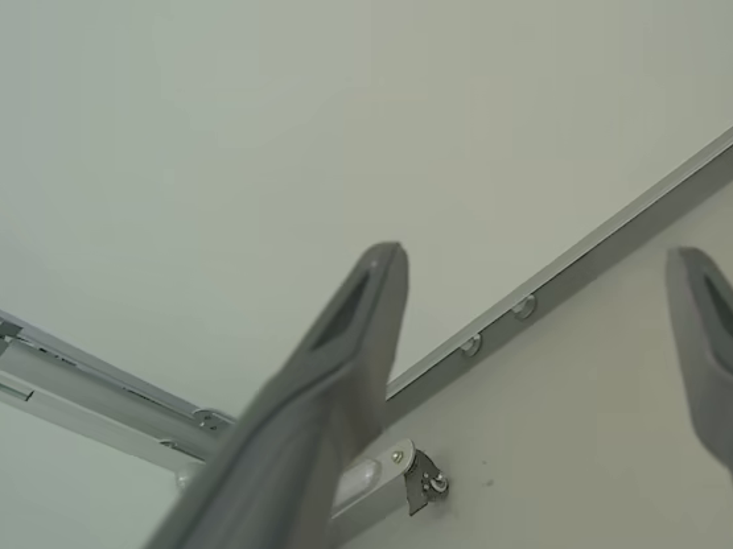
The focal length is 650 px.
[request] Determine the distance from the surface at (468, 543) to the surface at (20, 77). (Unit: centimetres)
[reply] about 66.1 centimetres
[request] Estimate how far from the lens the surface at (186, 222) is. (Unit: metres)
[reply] about 0.762 metres
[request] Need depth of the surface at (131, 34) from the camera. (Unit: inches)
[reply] about 24.7 inches
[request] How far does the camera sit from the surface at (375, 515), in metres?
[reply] about 0.913 metres
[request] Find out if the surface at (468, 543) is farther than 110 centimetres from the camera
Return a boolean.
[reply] false
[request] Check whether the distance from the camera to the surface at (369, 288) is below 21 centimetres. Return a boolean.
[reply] true
